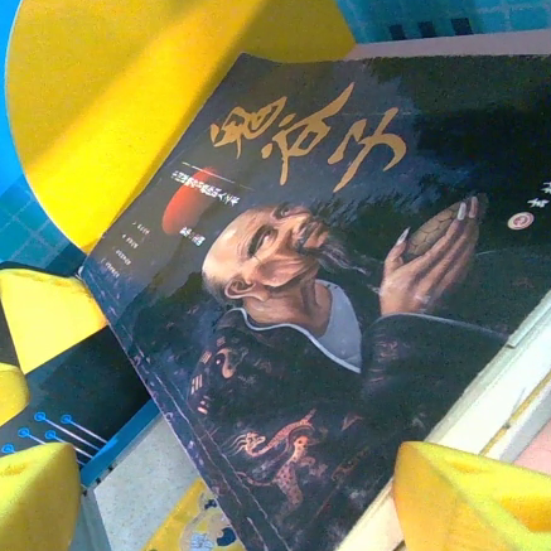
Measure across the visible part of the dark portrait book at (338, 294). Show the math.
Real size ≈ 14.4 cm
Edges: (202, 474), (520, 56)
Apparent size = √((520 − 202)² + (474 − 56)²) = 525 px
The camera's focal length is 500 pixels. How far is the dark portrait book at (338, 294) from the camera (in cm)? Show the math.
Depth = focal length × real size / apparent size = 500 × 14.4 / 525 = 13.7 cm
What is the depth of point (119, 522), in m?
0.726
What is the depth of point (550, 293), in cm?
9.5
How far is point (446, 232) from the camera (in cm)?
11.8
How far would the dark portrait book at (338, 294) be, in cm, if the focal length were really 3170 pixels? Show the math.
Depth = focal length × real size / apparent size = 3170 × 14.4 / 525 = 86.9 cm
